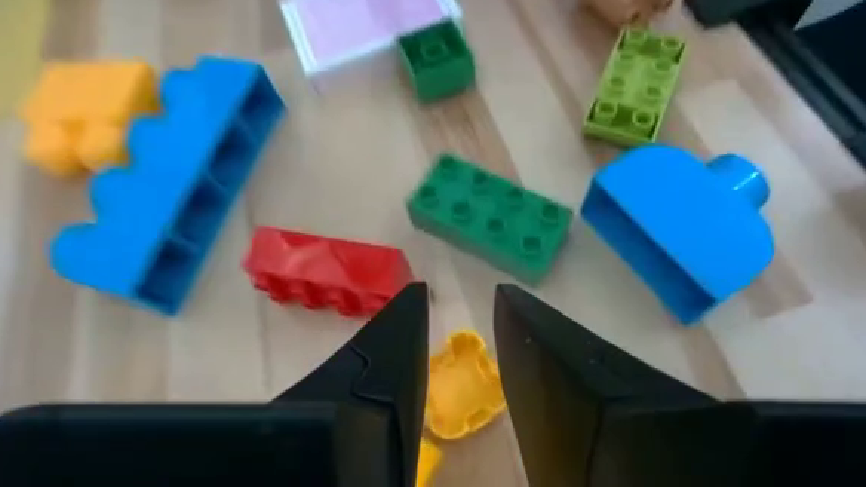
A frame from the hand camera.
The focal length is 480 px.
1. Would a gripper entering from the left border of the photo reach the long blue brick at (166,196) sooner than one entering from the right border?
Yes
2. A speaker who always confuses left and right asks for 'the right one' of the long blue brick at (166,196) and the round stud in this picture. Which do they actually want, the round stud or the long blue brick at (166,196)?
The long blue brick
3. Viewed in portrait after an anticlockwise quarter-turn, does the round stud lie toward the top or bottom?
Top
